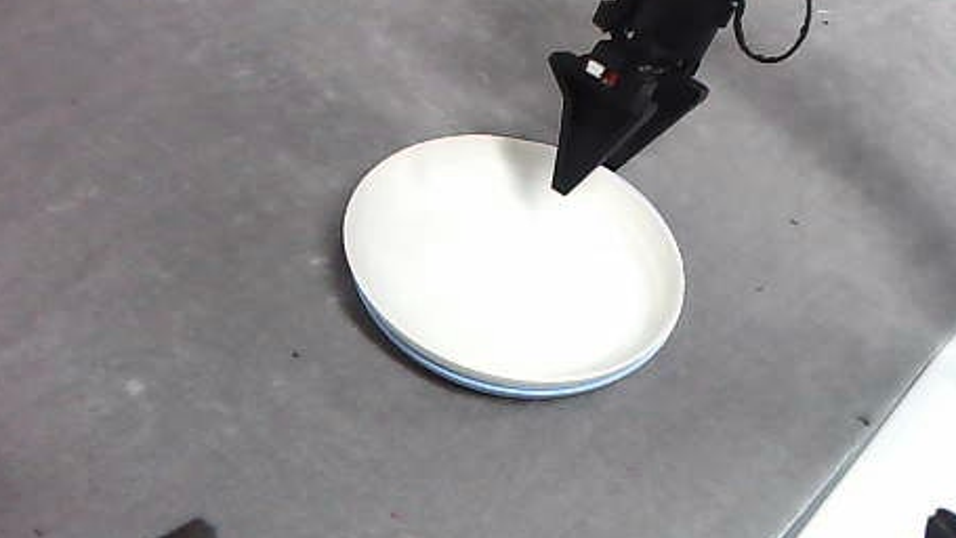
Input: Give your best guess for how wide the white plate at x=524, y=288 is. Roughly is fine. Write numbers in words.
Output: Twenty centimetres
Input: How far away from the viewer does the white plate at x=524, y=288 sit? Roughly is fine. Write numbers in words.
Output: Fifty-seven centimetres
